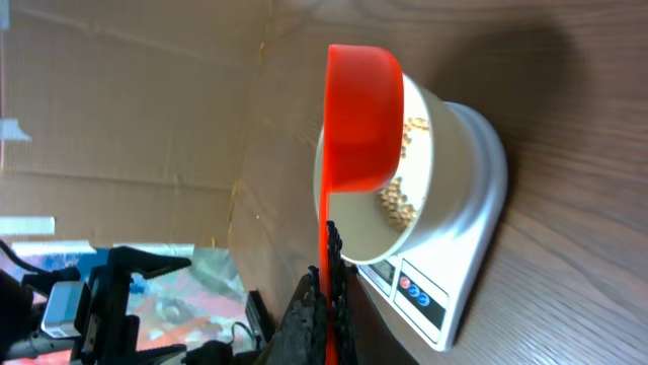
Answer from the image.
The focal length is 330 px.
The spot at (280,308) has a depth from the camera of 66.0cm.
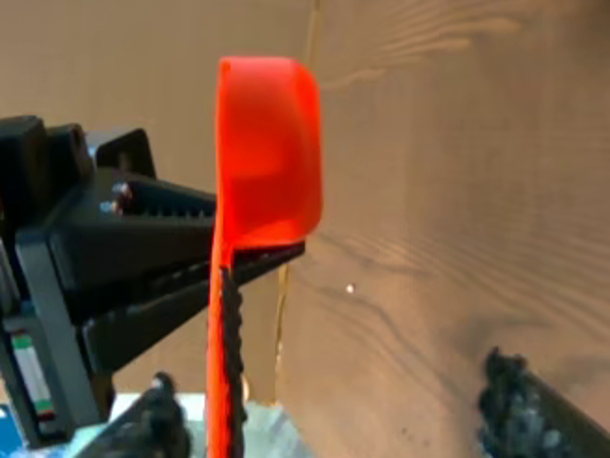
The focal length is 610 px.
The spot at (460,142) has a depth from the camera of 45.4cm.
